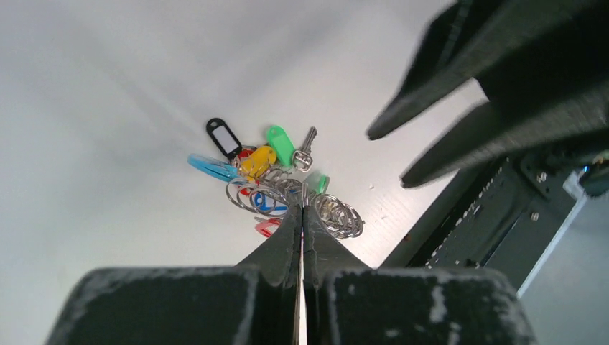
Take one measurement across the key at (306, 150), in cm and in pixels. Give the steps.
Actual size ~ 4.9 cm
Edge pixels: (297, 169), (316, 131)
Apparent size = sqrt((316 - 297)**2 + (169 - 131)**2) = 42 px
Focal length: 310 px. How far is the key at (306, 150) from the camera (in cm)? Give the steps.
Depth = focal length * actual size / apparent size = 310 * 4.9 / 42 = 36.2 cm
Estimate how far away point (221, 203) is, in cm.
32.3
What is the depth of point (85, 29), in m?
0.312
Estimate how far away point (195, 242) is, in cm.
31.3
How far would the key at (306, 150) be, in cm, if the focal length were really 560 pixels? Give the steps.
Depth = focal length * actual size / apparent size = 560 * 4.9 / 42 = 65.3 cm
